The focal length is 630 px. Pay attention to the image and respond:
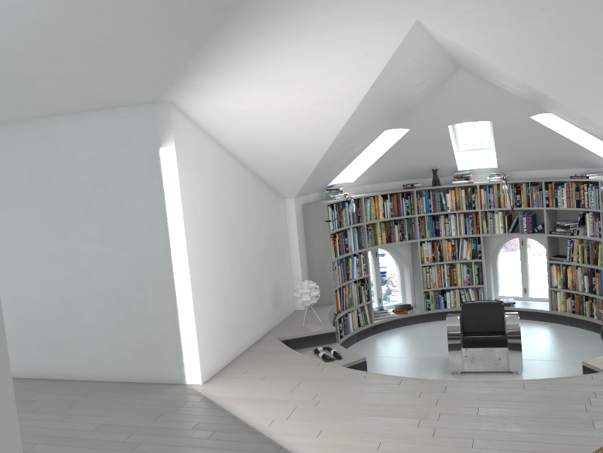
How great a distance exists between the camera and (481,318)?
767 centimetres

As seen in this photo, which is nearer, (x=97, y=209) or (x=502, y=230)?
(x=97, y=209)

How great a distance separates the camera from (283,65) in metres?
4.87

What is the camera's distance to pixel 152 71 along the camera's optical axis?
199 inches

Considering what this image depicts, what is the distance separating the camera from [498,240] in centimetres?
961

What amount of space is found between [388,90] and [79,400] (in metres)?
4.01

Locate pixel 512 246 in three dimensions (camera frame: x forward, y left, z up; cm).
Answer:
(3125, -1054, -100)

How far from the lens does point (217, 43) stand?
4614mm

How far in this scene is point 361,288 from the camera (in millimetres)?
9109

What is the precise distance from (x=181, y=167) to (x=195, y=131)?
1.55ft

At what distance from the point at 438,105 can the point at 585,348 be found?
140 inches

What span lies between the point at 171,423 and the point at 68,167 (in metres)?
2.63

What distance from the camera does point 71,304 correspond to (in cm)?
622

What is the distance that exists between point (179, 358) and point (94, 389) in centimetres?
89

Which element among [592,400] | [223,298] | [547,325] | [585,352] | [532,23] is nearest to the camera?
[532,23]

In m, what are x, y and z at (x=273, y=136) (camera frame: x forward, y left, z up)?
(6.20, 0.28, 0.89)

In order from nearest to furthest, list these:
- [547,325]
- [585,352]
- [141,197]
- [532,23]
[532,23] < [141,197] < [585,352] < [547,325]

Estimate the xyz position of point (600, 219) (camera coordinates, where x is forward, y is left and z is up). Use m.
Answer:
(8.12, -3.88, 0.09)

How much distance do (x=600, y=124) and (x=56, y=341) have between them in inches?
221

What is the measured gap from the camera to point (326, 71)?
4.94 metres

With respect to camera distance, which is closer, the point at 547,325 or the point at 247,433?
the point at 247,433

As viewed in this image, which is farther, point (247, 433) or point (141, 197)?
point (141, 197)

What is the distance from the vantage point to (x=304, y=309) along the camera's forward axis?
27.1ft
